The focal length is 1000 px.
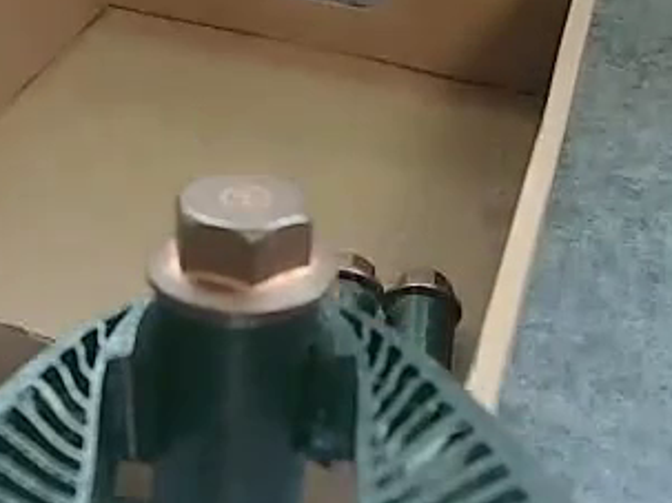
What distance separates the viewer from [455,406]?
0.10 m

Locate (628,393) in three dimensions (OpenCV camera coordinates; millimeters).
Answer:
(75, 36, 265)

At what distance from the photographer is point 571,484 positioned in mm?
247

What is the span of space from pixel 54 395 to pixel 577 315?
0.20 meters

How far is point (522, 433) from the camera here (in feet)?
0.84

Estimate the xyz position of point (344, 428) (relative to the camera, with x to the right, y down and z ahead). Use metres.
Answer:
(0.001, 0.020, 0.115)

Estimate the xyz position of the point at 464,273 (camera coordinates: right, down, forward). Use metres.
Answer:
(0.037, 0.006, 0.295)

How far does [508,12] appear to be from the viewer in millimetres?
330

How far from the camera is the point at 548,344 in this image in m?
0.28

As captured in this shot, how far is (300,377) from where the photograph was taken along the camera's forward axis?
4.52 inches

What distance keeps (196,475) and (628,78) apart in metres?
0.29

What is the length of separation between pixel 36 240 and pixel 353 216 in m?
0.10

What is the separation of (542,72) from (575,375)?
0.12 m

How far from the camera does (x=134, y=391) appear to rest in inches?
4.44

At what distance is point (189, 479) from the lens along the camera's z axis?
0.389 feet

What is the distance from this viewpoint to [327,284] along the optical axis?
0.368ft

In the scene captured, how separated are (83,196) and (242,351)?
0.740 feet

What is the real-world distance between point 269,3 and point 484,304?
0.483 feet
